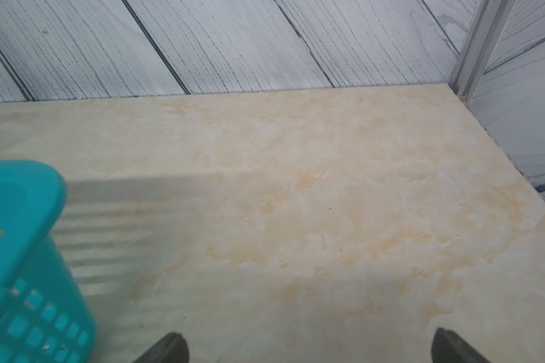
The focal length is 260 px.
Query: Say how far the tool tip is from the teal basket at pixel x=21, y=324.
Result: 120 millimeters
